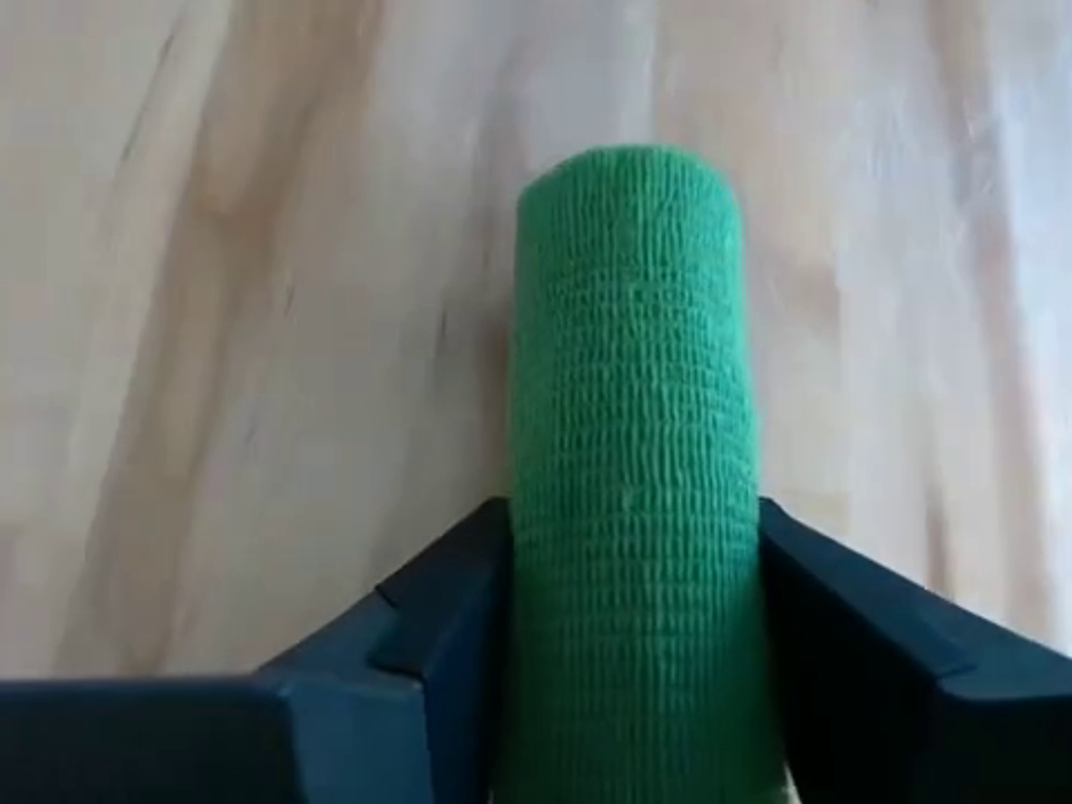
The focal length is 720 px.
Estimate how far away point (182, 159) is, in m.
0.13
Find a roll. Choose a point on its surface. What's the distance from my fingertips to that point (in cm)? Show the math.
Where the fingertips would meet: at (632, 527), depth: about 10.9 cm
Roll: at (633, 425), depth: about 9.0 cm
Ahead = object depth - fingertip depth = 9.0 - 10.9 = -1.9 cm
Right of the fingertips: about -0.2 cm
Down from the fingertips: about -1.6 cm
Distance = sqrt(ahead^2 + right^2 + down^2) = sqrt((-1.9)^2 + (-0.2)^2 + (-1.6)^2) = 2.5 cm
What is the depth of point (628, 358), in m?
0.09
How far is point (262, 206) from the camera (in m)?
0.14
